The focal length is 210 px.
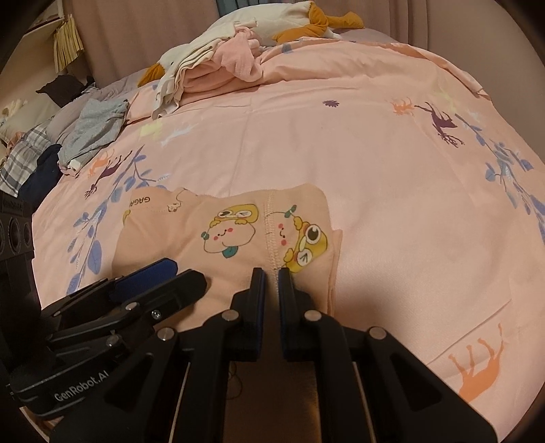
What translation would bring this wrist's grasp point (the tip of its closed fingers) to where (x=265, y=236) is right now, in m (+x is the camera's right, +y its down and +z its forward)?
(-0.006, -0.028, 0.003)

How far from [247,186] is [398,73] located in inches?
18.02

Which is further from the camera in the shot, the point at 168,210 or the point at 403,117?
the point at 403,117

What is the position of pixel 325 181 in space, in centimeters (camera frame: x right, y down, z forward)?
(4.7, -3.7, 18.1)

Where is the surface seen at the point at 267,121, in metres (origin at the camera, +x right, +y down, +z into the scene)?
(-0.008, -0.141, 0.268)

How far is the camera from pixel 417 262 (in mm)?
120

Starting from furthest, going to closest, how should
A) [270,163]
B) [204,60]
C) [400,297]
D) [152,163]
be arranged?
[204,60] > [152,163] > [270,163] > [400,297]

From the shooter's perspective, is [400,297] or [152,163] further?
[152,163]

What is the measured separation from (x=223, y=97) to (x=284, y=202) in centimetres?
35.2

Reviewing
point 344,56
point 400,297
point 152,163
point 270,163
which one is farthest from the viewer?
point 344,56

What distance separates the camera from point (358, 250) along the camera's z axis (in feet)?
0.448

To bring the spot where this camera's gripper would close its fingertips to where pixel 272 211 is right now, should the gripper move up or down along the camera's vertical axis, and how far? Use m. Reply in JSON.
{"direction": "up", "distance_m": 0.044}

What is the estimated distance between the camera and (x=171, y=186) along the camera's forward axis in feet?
0.721

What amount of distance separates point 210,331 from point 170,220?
0.117 metres

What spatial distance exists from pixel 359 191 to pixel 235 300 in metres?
0.134

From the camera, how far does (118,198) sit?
0.758 ft

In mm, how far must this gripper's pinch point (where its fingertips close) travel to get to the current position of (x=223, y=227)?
52

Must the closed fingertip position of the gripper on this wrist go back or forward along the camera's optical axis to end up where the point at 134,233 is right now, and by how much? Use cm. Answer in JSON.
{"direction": "forward", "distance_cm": 2.1}

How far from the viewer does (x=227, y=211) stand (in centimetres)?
15.3

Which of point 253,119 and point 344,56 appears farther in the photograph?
point 344,56

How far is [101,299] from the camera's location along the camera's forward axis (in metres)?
0.100

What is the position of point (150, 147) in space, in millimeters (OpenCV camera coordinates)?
(-217, -134, 306)

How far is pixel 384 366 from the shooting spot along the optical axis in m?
0.049

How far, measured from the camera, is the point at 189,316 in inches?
4.53

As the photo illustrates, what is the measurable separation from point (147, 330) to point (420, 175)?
0.245 m

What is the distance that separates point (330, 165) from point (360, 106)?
162 mm

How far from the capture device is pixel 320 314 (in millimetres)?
79
